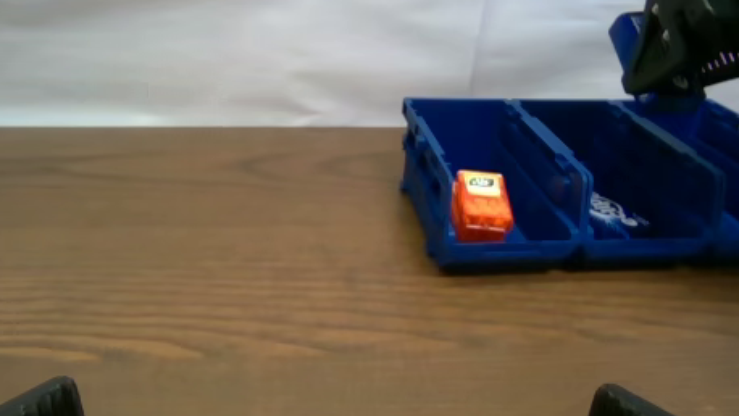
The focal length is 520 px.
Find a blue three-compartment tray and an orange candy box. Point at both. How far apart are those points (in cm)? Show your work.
Blue three-compartment tray: pixel (430, 187), depth ≈ 40.3 cm
Orange candy box: pixel (481, 203), depth ≈ 38.5 cm
Offset in the image plane ≈ 3.7 cm
Depth offset = 40.3 - 38.5 = 1.8 cm
Distance = √(offset in the image plane² + depth offset²) = √(3.7² + 1.8²) = 4.1 cm
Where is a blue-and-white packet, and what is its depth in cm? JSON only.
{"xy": [613, 213], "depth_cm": 42.1}
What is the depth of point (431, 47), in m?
0.559
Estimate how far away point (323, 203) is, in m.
0.468
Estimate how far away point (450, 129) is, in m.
0.478
